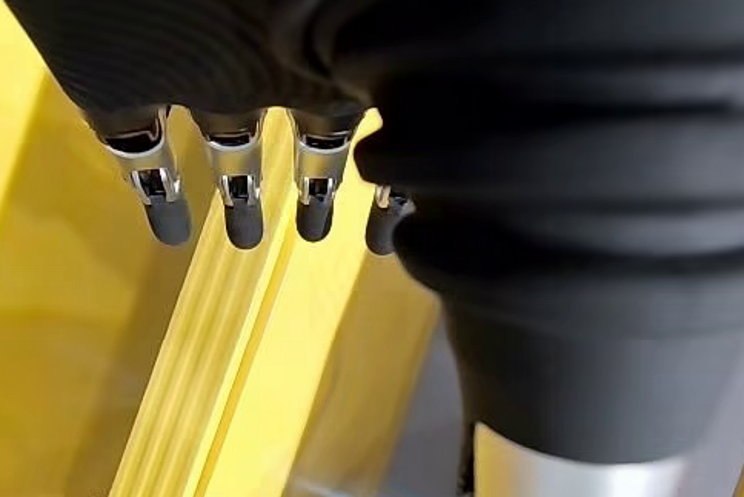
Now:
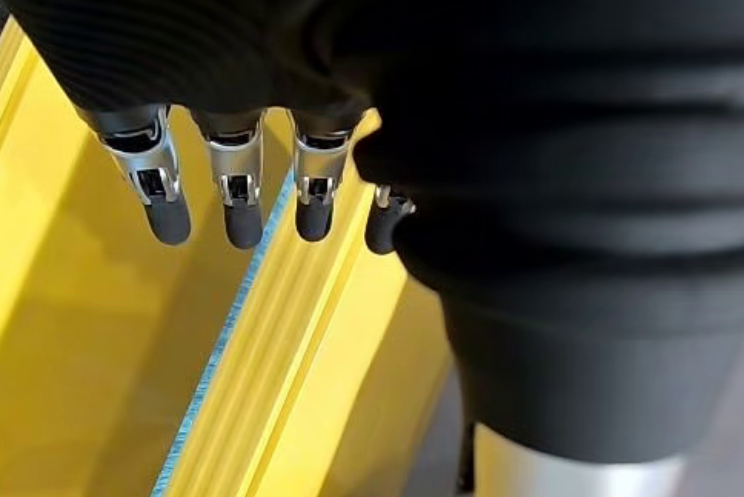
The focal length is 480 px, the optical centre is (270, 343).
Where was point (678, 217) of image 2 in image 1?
on the gripper
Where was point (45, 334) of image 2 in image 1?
[10, 316]
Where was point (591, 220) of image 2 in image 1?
on the gripper
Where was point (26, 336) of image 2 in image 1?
out of view
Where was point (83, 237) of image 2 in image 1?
[43, 211]
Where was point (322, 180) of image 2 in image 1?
on the gripper
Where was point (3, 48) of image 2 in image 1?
out of view
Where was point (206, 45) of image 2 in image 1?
on the gripper
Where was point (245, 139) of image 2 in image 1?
on the gripper
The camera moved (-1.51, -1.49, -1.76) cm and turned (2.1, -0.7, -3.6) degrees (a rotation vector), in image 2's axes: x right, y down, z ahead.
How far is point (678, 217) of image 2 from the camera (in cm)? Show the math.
Same point in image 1: it moves with the camera, so can't triangulate
Estimated depth ≈ 4.5 cm
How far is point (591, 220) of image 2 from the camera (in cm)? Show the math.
Same point in image 1: it moves with the camera, so can't triangulate
Estimated depth ≈ 4.7 cm
